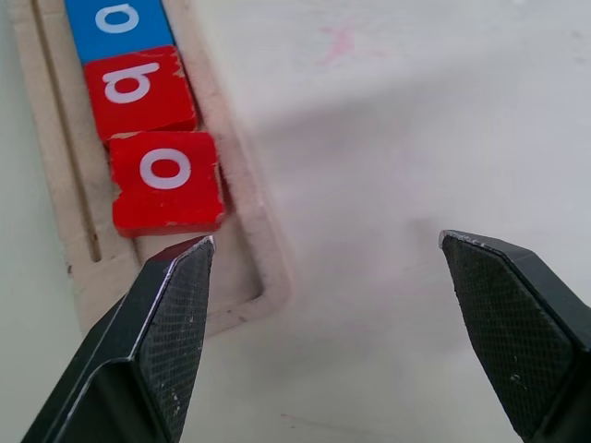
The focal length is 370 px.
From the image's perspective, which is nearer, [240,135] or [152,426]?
[152,426]

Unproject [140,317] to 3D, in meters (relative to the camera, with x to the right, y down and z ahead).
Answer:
(-0.026, 0.016, 0.062)

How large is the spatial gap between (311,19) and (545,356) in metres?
0.13

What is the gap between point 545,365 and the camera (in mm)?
62

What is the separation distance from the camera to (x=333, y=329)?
10.4cm

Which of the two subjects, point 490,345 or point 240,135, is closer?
point 490,345

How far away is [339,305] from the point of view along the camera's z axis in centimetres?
10.6

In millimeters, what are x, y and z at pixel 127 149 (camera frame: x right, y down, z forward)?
(-49, -22, 109)

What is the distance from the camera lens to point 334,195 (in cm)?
11.7

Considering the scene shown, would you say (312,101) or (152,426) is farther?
(312,101)

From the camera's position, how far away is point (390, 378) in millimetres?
99

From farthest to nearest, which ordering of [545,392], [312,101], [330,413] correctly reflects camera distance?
[312,101] > [330,413] > [545,392]

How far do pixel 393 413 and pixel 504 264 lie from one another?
0.168ft

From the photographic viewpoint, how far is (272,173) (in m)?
0.12

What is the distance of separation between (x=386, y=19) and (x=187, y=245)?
0.383 feet

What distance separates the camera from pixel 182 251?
0.271ft

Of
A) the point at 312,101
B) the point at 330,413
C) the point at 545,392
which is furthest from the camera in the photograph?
the point at 312,101

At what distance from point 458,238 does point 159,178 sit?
0.09 m

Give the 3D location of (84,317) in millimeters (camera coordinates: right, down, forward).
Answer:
(-57, 27, 99)

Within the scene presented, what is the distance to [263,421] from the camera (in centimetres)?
9.5

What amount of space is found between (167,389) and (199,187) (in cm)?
6.0

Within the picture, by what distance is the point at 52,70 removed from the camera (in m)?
0.12

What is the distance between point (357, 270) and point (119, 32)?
0.368 ft
